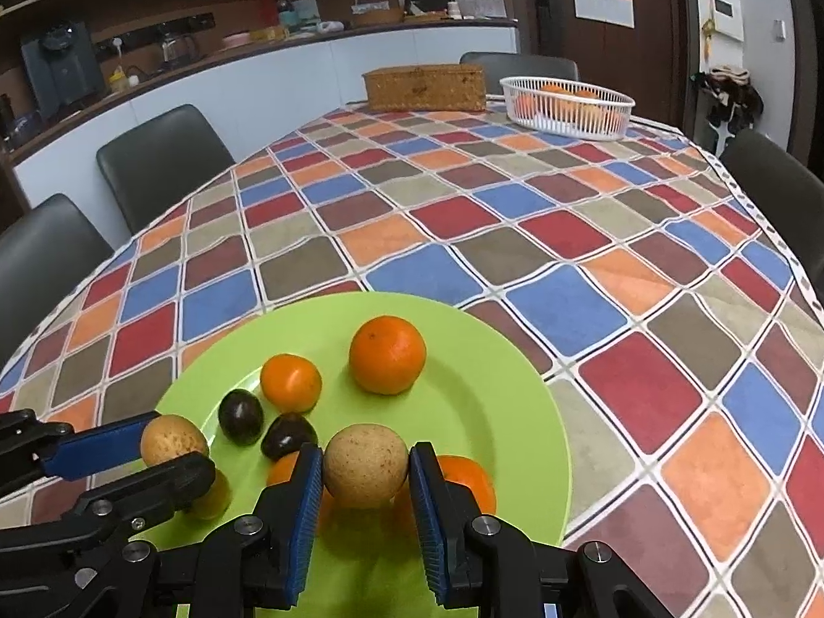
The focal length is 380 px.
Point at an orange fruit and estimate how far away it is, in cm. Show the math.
Position in the image: (385, 347)
Endpoints: (387, 315), (387, 394)
Span in the image = 394 - 315 = 79 px
Physical span ≈ 4.0 cm
Distance = focal length × physical span / span in the image = 380 × 4.0 / 79 = 19.2 cm
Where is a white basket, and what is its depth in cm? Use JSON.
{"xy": [557, 113], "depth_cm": 50.7}
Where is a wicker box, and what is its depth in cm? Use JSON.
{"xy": [454, 88], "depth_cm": 62.5}
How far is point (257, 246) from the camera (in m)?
0.36
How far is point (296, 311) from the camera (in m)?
0.24
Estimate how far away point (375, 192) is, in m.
0.40
